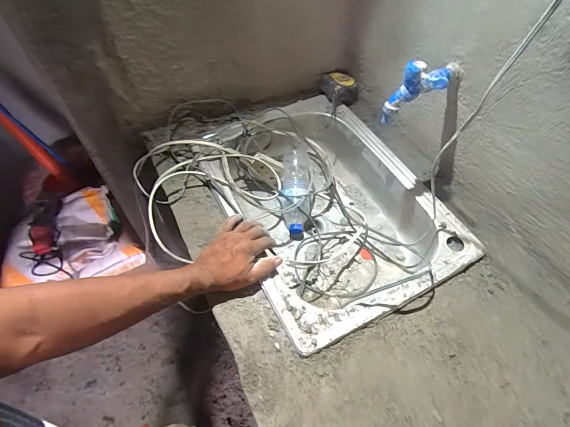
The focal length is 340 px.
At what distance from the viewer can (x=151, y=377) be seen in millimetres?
1313

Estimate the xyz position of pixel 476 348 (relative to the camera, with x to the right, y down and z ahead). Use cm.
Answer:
(29.2, 20.5, 51.4)

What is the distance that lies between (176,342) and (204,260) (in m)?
0.998

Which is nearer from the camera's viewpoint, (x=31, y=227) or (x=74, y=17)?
(x=74, y=17)

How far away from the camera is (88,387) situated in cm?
129.1

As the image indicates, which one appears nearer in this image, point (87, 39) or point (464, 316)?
point (464, 316)

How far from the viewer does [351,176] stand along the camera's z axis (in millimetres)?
857

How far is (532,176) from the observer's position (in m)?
0.546

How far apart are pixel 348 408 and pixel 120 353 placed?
121.1 centimetres

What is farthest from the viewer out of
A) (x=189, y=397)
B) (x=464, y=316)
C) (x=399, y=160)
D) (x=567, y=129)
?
(x=189, y=397)

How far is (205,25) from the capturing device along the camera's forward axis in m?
0.655

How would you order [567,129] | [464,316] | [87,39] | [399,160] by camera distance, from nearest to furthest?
[567,129] < [464,316] < [87,39] < [399,160]

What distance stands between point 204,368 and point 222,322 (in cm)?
93.7

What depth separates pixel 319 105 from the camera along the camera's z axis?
2.801 ft

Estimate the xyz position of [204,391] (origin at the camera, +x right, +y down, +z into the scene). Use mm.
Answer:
(-306, 681, 1288)

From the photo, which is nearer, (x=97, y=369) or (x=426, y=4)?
(x=426, y=4)

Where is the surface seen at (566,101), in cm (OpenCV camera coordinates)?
(38.7, -15.4, 46.4)

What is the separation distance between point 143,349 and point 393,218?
3.806ft

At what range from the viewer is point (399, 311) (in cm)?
54.3

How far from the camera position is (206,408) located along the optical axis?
4.132 feet

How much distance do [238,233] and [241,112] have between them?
0.386 meters

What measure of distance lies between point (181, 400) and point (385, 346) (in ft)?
3.474

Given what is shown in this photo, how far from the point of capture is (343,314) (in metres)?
0.538
